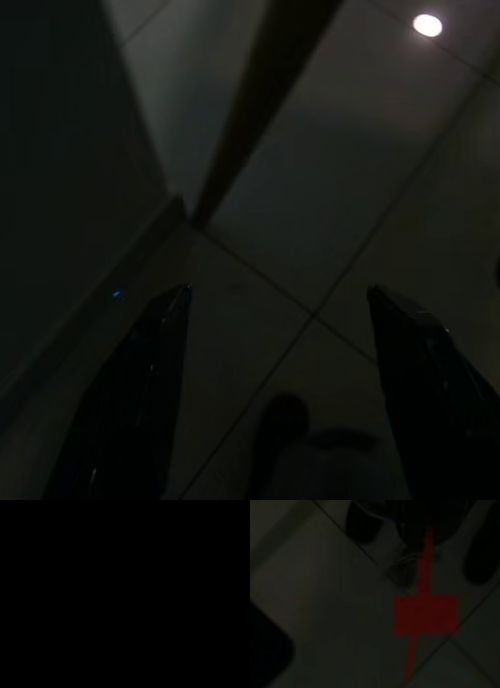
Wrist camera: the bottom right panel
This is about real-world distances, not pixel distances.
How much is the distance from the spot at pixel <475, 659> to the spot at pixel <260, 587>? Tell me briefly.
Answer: Looks like 48.8 centimeters.
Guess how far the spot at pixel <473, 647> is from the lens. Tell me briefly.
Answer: Looks like 69.2 centimeters.
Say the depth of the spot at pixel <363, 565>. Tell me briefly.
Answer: It's 67.0 centimeters away.
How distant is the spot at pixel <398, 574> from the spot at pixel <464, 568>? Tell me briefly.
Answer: My estimate is 14.6 centimeters.
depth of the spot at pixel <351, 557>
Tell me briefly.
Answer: That's 66.9 centimeters.
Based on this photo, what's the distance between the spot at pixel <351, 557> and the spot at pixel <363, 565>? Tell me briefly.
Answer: My estimate is 3.0 centimeters.
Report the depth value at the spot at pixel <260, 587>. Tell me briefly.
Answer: Roughly 66.8 centimeters.
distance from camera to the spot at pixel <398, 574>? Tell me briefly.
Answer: Roughly 66.8 centimeters.
